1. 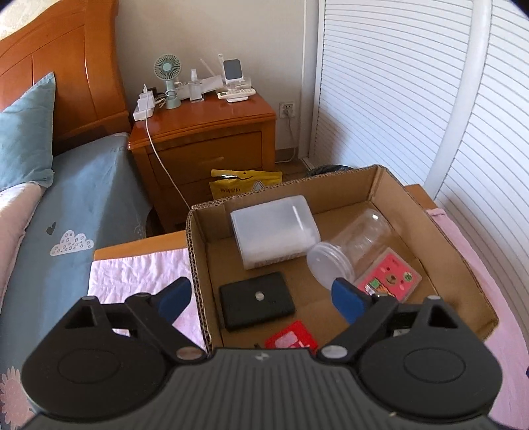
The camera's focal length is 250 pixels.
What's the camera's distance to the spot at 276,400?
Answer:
around 0.043 m
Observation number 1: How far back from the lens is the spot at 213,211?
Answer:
around 0.260 m
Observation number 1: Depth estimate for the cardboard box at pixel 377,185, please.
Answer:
around 0.307 m
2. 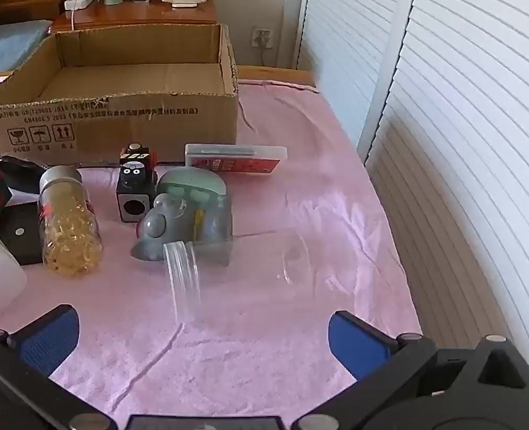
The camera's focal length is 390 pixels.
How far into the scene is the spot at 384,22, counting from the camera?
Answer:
around 0.721 m
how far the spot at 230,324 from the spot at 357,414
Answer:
around 0.202 m
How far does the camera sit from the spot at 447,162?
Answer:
around 0.524 m
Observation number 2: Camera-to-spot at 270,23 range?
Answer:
around 1.342 m
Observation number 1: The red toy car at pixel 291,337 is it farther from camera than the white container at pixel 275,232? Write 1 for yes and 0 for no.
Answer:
0
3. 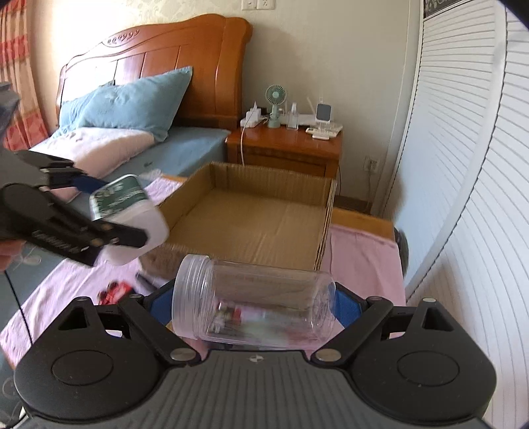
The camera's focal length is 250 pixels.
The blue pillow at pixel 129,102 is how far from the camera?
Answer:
around 0.952 m
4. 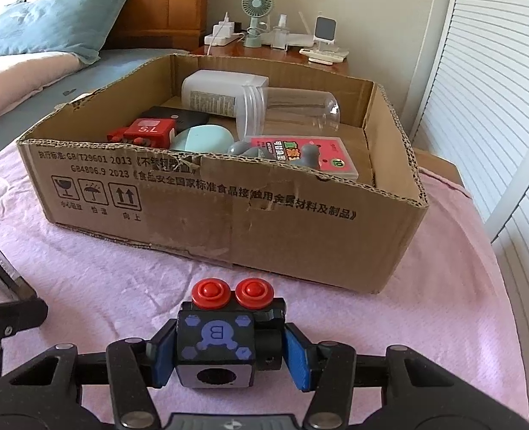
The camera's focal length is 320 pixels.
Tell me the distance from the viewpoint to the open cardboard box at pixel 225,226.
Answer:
around 0.173 m
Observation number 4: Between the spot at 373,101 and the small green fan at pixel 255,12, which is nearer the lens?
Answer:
the spot at 373,101
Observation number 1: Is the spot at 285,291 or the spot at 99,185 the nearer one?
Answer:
the spot at 285,291
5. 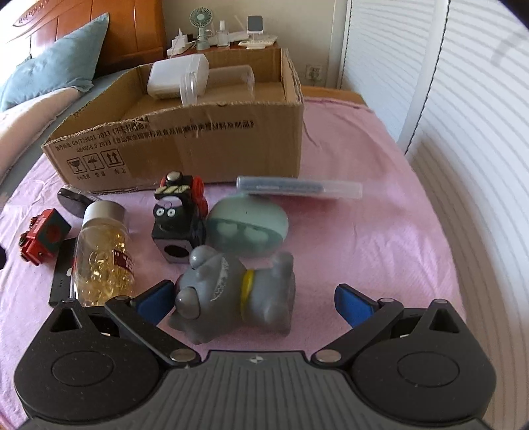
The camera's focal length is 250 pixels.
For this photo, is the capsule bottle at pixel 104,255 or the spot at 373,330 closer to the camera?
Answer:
the spot at 373,330
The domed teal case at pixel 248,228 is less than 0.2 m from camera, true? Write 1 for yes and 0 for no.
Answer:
1
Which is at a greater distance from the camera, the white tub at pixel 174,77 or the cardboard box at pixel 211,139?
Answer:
the white tub
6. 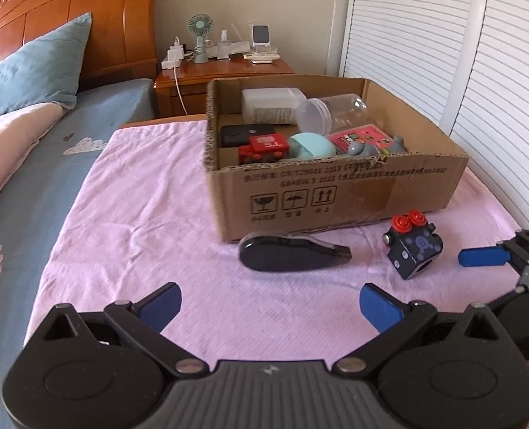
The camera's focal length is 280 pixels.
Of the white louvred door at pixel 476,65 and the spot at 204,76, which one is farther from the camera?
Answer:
the spot at 204,76
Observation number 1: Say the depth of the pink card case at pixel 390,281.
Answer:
around 0.227 m
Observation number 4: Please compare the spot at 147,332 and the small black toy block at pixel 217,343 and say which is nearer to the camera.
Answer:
the small black toy block at pixel 217,343
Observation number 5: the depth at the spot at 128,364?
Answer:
around 0.046 m
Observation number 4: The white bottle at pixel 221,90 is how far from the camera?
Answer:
around 0.308 m
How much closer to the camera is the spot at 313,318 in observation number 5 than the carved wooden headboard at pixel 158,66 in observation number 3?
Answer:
0.913 m
